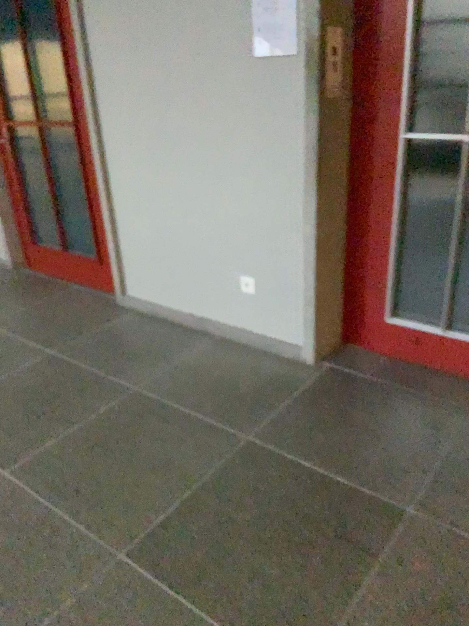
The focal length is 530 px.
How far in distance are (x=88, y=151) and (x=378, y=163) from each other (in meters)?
1.76

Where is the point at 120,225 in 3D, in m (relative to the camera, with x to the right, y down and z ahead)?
(-0.70, -0.50, 3.24)

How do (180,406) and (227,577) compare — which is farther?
(180,406)

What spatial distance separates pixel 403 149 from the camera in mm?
2271

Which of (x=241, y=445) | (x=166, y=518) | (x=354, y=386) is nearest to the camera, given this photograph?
(x=166, y=518)

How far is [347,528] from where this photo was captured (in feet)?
5.62

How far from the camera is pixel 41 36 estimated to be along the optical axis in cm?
365

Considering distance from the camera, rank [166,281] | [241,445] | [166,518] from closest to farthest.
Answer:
[166,518] < [241,445] < [166,281]

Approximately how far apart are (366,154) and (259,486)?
1.50m

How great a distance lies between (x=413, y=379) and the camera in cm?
250

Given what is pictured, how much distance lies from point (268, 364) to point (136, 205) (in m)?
1.22

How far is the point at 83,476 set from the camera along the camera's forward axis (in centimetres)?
201

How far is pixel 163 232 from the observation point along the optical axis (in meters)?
3.03

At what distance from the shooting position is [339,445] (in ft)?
6.84

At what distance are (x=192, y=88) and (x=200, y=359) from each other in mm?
1351

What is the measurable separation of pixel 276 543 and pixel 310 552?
11 centimetres

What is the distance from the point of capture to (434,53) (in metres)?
2.11

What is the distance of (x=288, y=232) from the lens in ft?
8.17

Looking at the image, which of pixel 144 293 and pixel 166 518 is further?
pixel 144 293

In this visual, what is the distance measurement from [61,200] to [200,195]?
53.5 inches

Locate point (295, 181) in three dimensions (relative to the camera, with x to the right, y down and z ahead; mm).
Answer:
(279, -561, 2363)

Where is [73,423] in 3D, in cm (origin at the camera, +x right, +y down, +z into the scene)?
(-70, 51, 231)

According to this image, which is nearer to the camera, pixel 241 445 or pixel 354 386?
pixel 241 445
